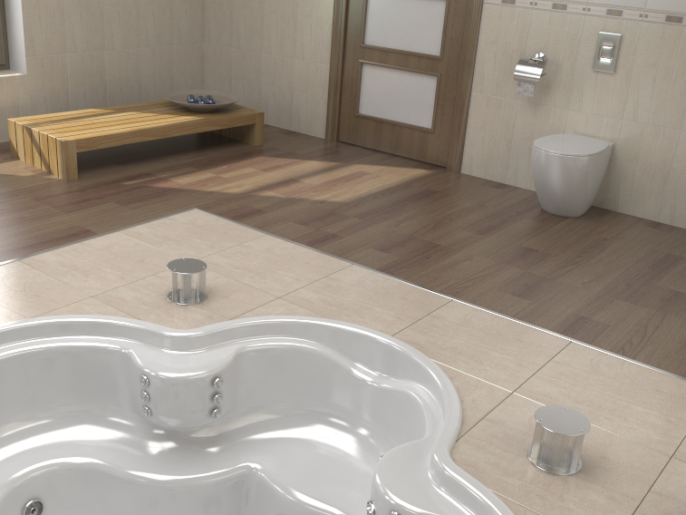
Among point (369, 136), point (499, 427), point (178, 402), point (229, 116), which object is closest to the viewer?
point (499, 427)

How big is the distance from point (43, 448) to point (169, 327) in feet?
1.98

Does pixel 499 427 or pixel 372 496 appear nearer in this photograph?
pixel 372 496

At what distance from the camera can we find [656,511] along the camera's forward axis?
82.5 inches

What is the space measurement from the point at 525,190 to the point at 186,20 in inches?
111

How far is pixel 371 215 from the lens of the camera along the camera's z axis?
4.14 metres

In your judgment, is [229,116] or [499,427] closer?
[499,427]

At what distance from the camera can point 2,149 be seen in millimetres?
4804

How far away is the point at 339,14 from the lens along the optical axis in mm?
5246

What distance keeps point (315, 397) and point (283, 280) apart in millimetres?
552

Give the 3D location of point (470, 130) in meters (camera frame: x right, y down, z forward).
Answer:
(0.77, -0.77, 4.91)

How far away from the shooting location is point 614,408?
2556 mm

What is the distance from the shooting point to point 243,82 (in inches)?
233

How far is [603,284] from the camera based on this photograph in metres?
3.51

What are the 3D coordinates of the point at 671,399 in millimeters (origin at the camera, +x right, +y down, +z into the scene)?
(1065, 461, 2635)

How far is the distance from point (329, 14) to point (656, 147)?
227cm

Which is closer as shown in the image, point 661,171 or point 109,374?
point 109,374

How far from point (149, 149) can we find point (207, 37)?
55.0 inches

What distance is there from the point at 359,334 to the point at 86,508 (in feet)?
3.71

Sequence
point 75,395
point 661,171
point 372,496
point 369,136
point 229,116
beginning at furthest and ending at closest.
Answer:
point 369,136 → point 229,116 → point 661,171 → point 75,395 → point 372,496

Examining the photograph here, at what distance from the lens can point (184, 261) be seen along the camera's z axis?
3.07 m

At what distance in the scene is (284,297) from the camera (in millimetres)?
3138

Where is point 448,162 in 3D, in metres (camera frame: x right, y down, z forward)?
(0.66, -0.59, 5.05)
